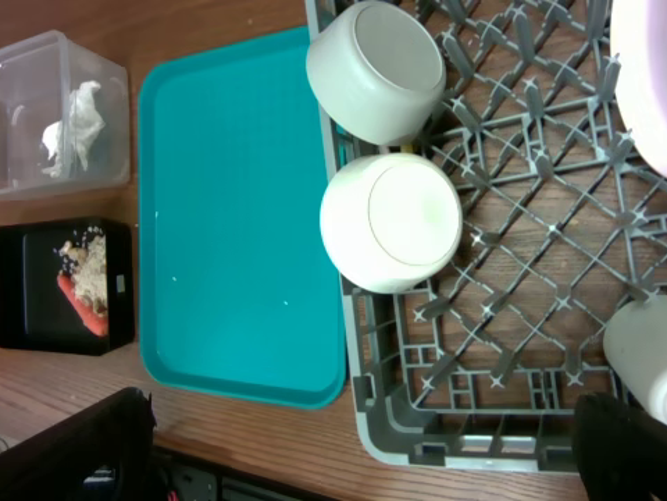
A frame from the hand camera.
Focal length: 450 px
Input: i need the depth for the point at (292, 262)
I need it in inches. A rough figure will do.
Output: 20 in
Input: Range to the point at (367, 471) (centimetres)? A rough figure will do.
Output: 47 cm
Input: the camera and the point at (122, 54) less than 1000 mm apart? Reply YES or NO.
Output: YES
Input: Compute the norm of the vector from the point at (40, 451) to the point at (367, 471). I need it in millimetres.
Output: 451 mm
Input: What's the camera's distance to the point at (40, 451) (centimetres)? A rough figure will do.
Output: 7 cm
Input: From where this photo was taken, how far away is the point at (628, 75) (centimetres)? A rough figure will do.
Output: 29 cm
